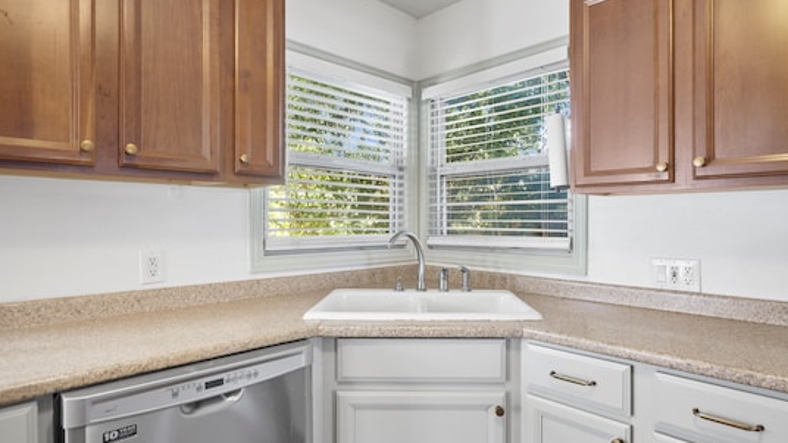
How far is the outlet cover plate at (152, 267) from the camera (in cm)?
184.8
